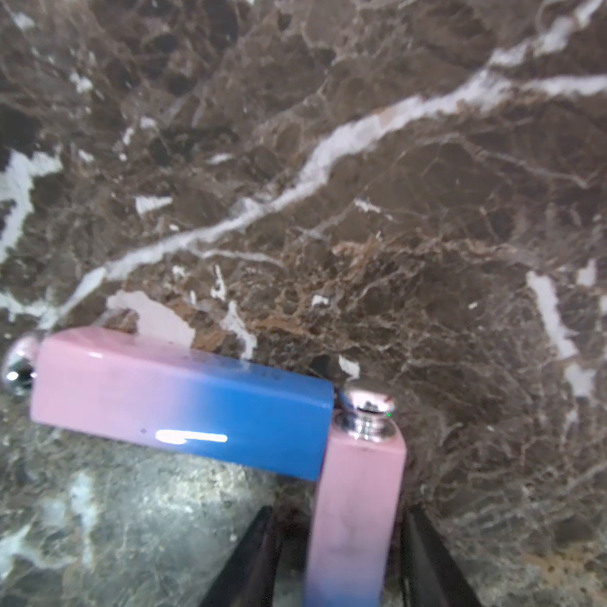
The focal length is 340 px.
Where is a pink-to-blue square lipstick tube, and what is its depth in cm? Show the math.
Location: (120, 386)
Edges: (34, 368), (328, 431)
Apparent size = sqrt((328 - 34)^2 + (431 - 368)^2) = 301 px
Physical size ≈ 7.0 cm
Distance from the camera = focal length * physical size / apparent size = 340 * 7.0 / 301 = 7.9 cm
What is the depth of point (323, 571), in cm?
8.4
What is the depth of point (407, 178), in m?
0.097
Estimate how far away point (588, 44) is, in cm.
9.6
